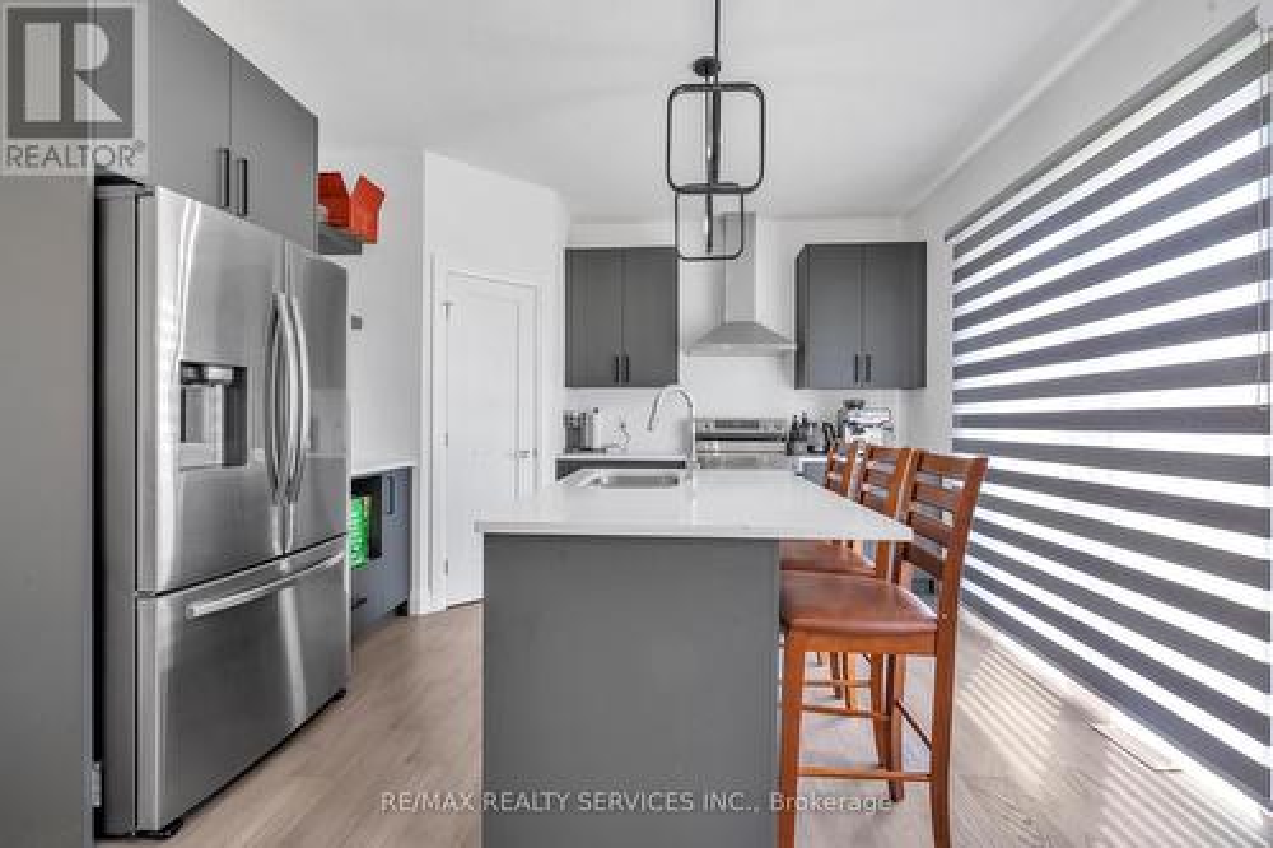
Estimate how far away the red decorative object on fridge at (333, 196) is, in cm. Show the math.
Opposite edges: (332, 170), (335, 227)
True size ≈ 26.7 cm
Apparent size = sqrt((335 - 332)^2 + (227 - 170)^2) = 57 px
Focal length ≈ 650 px
Depth = focal length * true size / apparent size = 650 * 26.7 / 57 = 304.5 cm
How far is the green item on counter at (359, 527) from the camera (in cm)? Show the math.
Opposite edges: (360, 495), (358, 567)
True size ≈ 35.5 cm
Apparent size = sqrt((360 - 358)^2 + (567 - 495)^2) = 72 px
Depth = focal length * true size / apparent size = 650 * 35.5 / 72 = 320.5 cm
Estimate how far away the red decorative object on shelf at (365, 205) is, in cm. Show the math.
Opposite edges: (370, 179), (361, 242)
True size ≈ 31.2 cm
Apparent size = sqrt((370 - 361)^2 + (242 - 179)^2) = 64 px
Depth = focal length * true size / apparent size = 650 * 31.2 / 64 = 316.9 cm
